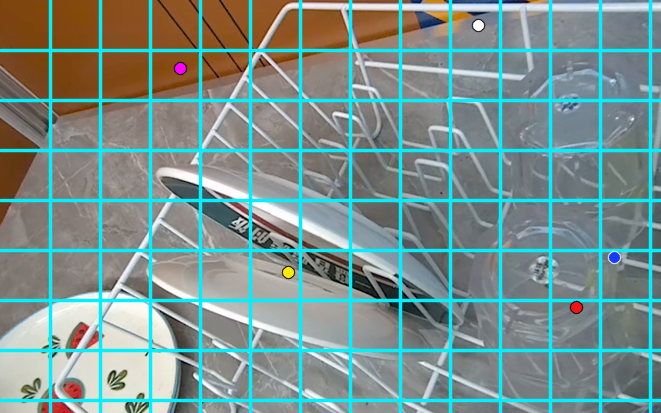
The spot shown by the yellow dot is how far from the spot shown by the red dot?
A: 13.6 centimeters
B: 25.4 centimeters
A: 13.6 centimeters
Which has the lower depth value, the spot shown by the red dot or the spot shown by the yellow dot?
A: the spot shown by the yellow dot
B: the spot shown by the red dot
B: the spot shown by the red dot
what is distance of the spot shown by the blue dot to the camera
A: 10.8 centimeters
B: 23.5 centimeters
B: 23.5 centimeters
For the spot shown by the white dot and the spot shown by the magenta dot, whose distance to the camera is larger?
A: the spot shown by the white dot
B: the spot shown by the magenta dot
B: the spot shown by the magenta dot
